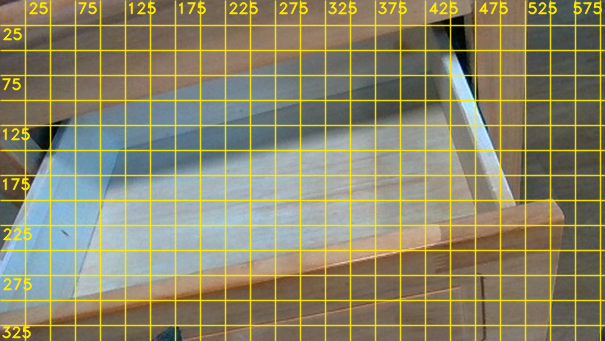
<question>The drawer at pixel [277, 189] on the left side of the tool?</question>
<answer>yes</answer>
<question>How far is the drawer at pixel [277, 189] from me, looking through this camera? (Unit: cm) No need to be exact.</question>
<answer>approximately 43 cm</answer>
